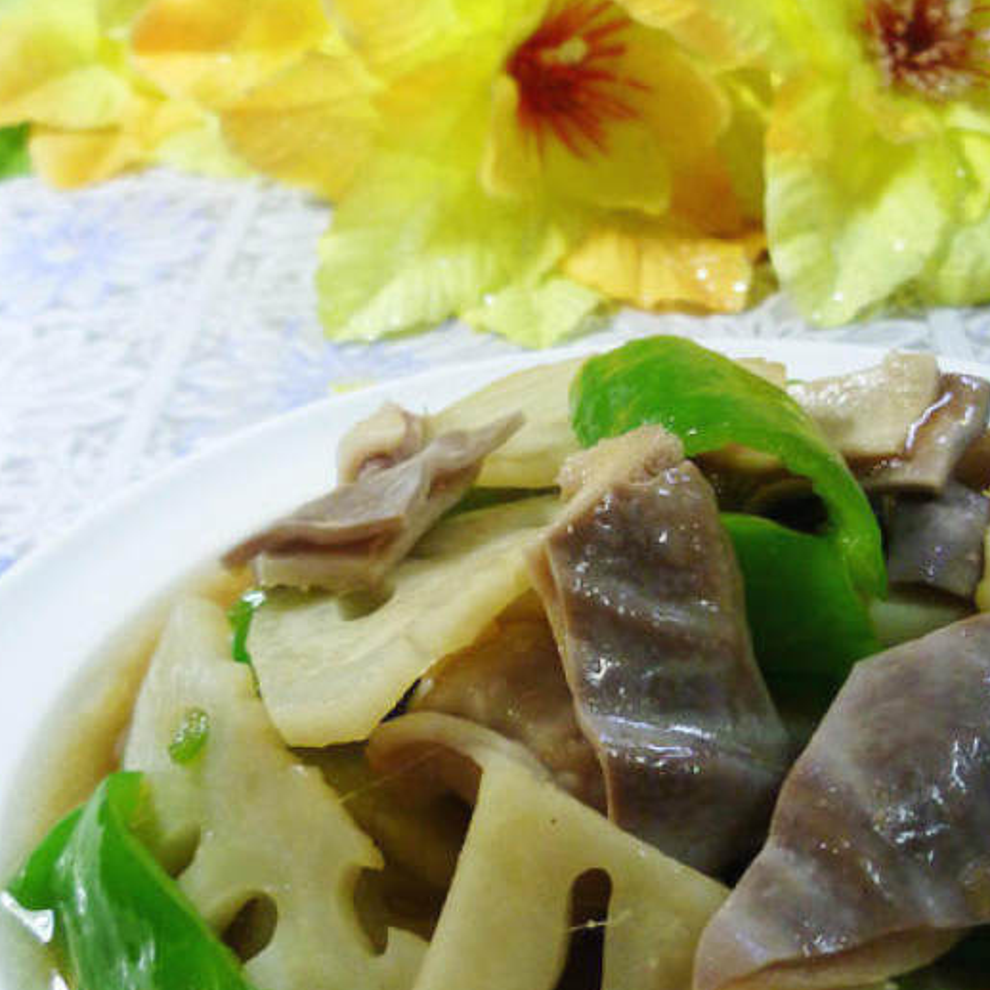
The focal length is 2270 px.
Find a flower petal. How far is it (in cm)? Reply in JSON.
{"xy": [425, 251], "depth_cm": 46.1}
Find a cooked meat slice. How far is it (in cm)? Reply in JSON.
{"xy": [660, 652], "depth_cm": 26.7}
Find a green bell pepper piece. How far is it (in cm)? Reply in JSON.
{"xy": [176, 983], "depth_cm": 25.8}
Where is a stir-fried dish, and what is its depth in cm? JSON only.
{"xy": [667, 815], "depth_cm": 25.9}
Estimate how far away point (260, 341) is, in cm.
50.3
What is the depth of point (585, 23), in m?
0.456
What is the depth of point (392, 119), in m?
0.443
